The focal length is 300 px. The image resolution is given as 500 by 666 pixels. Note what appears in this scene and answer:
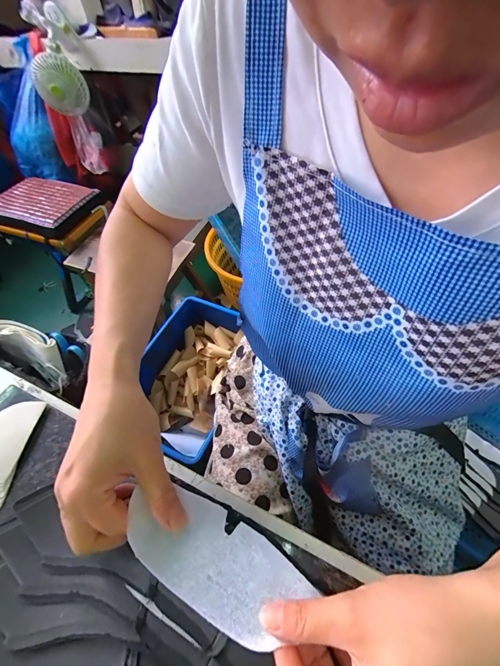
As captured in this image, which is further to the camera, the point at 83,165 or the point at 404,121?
the point at 83,165

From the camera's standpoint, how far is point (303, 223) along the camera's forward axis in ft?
0.696

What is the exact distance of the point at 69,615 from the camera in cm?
22.5

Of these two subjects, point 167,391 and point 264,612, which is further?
point 167,391

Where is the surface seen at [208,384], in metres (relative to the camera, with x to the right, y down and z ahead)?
(-0.108, 0.133, 0.789)

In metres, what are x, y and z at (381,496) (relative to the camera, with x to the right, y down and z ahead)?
(0.168, 0.207, 0.388)

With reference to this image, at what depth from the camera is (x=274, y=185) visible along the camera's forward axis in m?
0.209

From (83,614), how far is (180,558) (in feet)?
0.259

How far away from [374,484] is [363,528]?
0.095m

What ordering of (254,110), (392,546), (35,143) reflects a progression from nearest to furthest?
(254,110) < (392,546) < (35,143)

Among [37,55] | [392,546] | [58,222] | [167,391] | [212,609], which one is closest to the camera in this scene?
[212,609]

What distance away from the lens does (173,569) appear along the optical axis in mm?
225

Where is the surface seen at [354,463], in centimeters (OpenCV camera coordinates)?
(12.7, 15.8, 36.7)

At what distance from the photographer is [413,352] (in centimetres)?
20.0

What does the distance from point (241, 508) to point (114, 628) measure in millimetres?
123

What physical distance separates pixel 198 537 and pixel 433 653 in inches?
6.14

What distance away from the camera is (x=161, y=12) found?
1.315m

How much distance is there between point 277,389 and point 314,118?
323mm

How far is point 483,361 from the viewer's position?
6.85 inches

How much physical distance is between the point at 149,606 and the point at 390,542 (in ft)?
1.100

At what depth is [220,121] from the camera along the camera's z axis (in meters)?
0.213

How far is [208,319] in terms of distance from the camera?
899 mm
